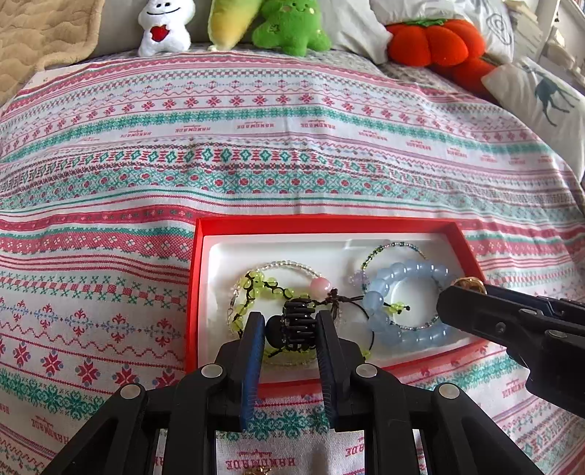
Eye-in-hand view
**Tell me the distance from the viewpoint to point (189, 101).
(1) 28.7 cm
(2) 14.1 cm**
1

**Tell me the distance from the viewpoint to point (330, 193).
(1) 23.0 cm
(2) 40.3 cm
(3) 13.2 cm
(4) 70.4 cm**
1

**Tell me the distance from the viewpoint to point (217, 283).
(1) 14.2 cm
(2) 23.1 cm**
1

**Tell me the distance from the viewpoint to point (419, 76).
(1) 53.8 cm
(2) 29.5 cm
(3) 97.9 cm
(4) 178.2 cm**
1

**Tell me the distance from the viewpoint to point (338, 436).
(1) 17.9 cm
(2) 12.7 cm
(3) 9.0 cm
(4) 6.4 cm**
2

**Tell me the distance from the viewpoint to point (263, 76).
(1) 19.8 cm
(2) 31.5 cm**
2

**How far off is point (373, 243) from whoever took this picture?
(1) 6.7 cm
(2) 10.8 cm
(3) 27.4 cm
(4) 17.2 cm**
4

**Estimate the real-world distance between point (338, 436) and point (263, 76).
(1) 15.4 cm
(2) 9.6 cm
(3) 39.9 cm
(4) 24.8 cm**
3

